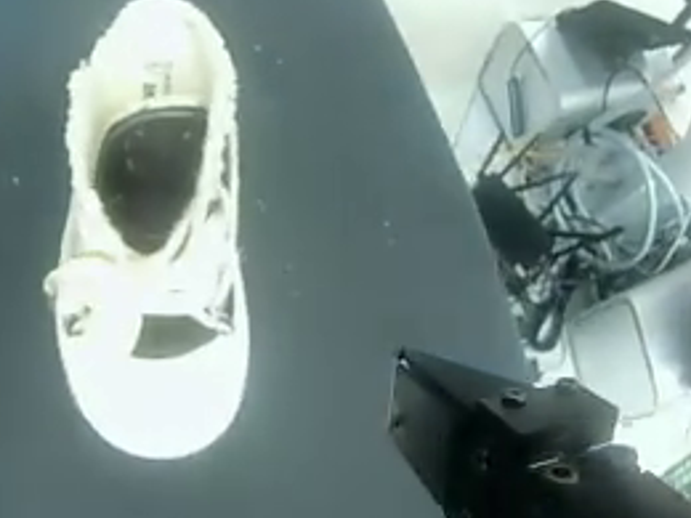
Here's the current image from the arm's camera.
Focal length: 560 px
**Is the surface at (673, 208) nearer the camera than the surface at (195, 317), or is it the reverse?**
surface at (195, 317)

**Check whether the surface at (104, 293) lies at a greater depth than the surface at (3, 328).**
No

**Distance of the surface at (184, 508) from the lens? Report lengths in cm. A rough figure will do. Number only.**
27

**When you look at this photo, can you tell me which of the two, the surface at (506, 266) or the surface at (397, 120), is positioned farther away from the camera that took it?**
surface at (506, 266)

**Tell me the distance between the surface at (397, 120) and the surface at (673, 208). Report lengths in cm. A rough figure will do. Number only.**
80

